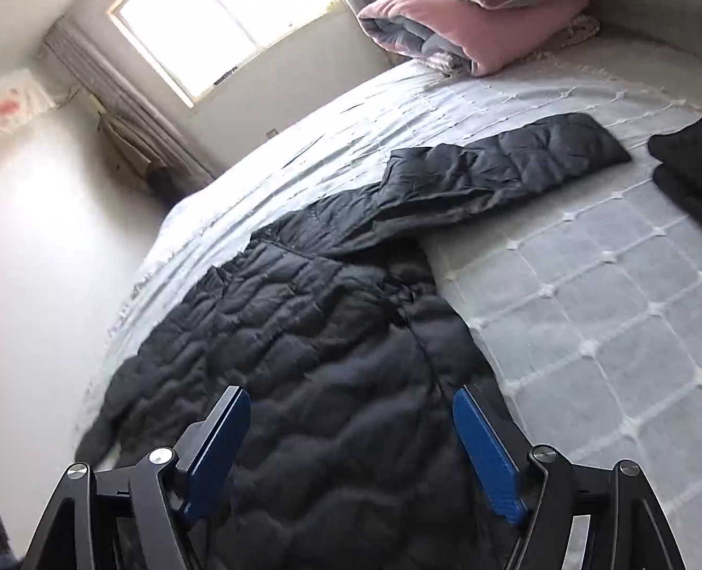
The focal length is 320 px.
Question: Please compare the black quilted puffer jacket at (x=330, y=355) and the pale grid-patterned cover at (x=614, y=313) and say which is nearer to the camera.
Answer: The pale grid-patterned cover.

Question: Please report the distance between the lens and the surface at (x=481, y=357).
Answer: About 229 mm.

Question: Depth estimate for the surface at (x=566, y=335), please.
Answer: About 219 mm.

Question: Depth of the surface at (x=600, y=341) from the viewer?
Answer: About 198 mm.

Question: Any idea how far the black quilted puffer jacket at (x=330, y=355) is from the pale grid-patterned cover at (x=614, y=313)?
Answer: About 256 mm.

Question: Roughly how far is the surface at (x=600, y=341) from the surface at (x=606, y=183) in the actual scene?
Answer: About 212 mm.

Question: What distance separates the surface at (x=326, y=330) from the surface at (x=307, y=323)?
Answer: About 30 mm.

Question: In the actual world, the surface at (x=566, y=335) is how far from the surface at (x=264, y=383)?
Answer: About 287 mm.

